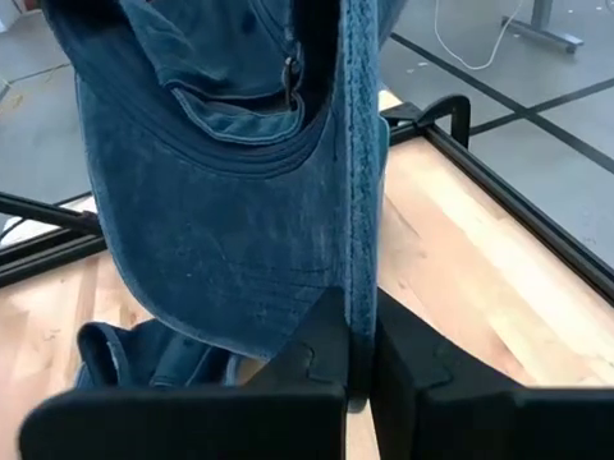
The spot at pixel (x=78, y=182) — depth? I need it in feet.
~7.9 ft

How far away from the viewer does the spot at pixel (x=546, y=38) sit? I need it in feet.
~8.4 ft

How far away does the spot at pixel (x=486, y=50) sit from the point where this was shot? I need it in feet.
~8.7 ft

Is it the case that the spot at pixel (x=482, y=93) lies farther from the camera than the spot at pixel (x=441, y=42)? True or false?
False

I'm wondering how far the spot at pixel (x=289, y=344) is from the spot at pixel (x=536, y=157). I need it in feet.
~6.8 ft

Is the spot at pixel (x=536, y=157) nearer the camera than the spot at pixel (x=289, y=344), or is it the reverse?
The spot at pixel (x=289, y=344)

